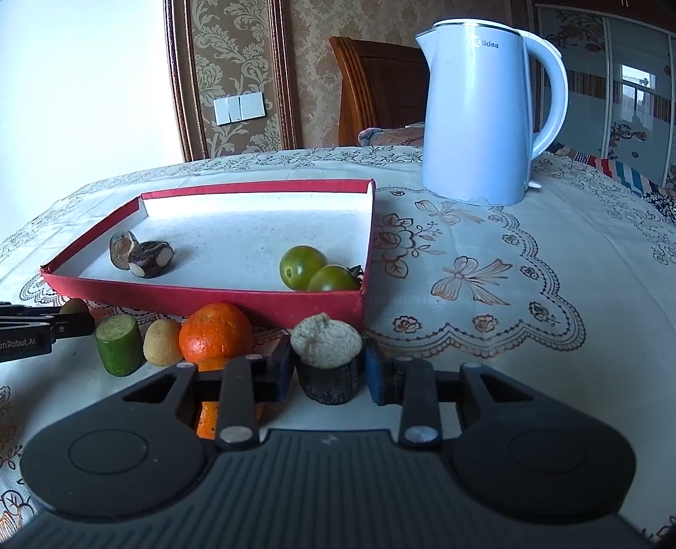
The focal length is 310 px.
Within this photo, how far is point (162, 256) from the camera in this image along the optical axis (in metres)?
0.256

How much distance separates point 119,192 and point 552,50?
2.591ft

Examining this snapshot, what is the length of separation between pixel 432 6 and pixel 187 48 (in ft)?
4.513

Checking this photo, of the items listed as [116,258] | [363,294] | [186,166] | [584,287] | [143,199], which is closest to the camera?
[363,294]

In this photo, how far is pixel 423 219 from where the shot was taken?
0.313 m

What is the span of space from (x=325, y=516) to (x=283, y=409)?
0.116m

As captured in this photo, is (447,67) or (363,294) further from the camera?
(447,67)

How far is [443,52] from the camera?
29.5 cm

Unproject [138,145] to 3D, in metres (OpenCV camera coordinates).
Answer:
(-0.614, -0.391, 0.831)

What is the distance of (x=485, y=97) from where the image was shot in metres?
0.292

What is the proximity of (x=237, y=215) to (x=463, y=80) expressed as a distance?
1.023ft

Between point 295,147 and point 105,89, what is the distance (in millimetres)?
741

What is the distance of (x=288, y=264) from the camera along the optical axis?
0.696ft

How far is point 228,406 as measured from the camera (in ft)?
0.219

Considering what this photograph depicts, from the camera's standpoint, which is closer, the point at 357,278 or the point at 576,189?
the point at 357,278

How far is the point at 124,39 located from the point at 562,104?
44.28 inches

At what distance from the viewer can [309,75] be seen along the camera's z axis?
1070mm

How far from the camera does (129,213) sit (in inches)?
14.03

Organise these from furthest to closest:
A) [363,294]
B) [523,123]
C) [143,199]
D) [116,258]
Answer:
[143,199]
[523,123]
[116,258]
[363,294]

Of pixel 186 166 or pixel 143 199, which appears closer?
pixel 143 199

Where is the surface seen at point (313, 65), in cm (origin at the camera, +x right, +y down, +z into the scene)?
(-5.9, -79.1, 105.7)

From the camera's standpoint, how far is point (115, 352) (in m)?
0.158

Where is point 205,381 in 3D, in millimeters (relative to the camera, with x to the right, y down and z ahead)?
(-37, 35, 86)
